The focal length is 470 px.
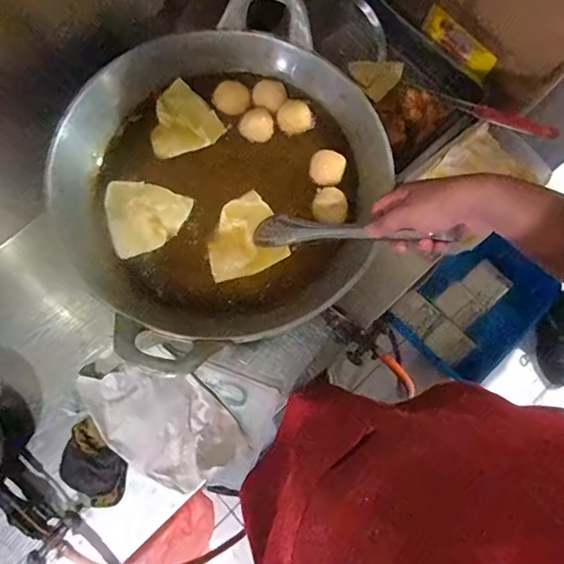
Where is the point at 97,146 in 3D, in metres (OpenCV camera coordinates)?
(-0.265, -0.196, 0.679)

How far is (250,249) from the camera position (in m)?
0.661

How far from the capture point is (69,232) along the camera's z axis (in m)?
0.624

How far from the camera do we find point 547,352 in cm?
149.0

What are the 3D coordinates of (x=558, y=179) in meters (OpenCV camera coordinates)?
(1.079, -0.398, 1.842)

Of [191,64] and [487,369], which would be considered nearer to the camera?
[191,64]

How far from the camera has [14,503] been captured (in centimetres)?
72.2

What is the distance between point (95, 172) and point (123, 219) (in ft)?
0.278

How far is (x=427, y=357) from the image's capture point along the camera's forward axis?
1.448 metres

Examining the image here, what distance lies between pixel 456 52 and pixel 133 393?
0.876m

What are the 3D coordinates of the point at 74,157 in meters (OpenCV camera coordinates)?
(-0.288, -0.172, 0.654)

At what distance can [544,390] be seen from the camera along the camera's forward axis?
4.924ft

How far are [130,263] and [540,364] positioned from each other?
138.0cm

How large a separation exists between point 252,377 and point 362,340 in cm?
19.9

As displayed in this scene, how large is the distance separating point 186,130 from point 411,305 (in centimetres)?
94.6

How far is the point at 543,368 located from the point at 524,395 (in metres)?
0.104

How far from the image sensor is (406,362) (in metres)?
1.460

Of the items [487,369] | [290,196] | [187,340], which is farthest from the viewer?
[487,369]

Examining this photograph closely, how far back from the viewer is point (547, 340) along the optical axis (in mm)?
1479

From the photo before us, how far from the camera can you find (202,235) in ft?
2.194

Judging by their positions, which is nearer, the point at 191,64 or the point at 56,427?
the point at 191,64

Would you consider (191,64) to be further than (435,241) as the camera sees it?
Yes

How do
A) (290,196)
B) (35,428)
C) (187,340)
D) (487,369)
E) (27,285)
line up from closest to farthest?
(187,340) → (290,196) → (35,428) → (27,285) → (487,369)
